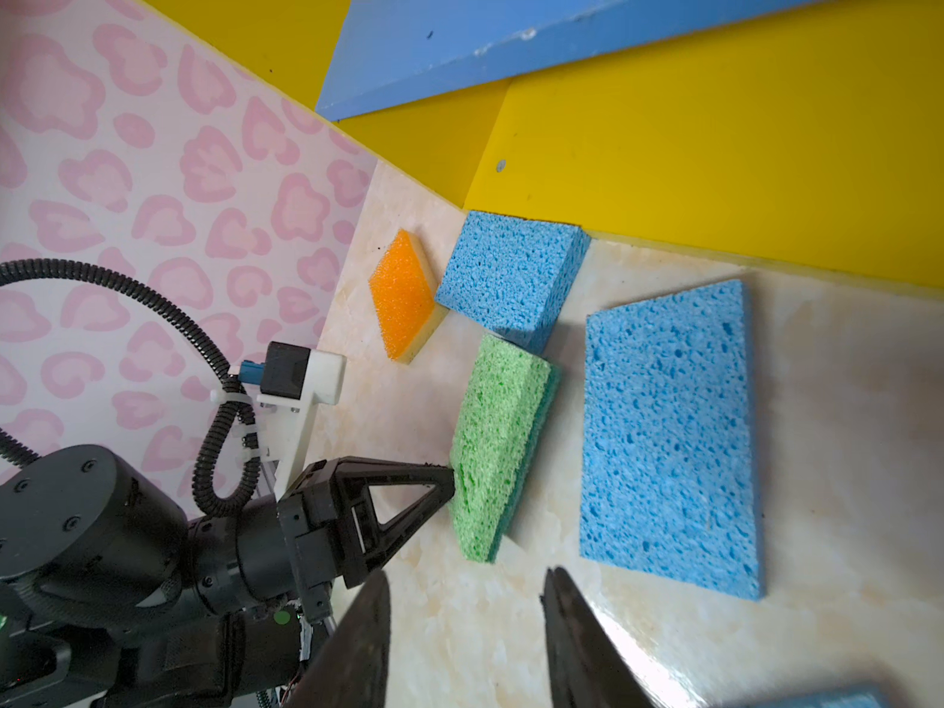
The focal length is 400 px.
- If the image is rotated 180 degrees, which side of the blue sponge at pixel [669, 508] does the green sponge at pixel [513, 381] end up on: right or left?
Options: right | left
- right
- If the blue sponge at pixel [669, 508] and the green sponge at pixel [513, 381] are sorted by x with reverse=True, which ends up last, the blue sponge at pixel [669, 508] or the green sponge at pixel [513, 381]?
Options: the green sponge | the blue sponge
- the green sponge
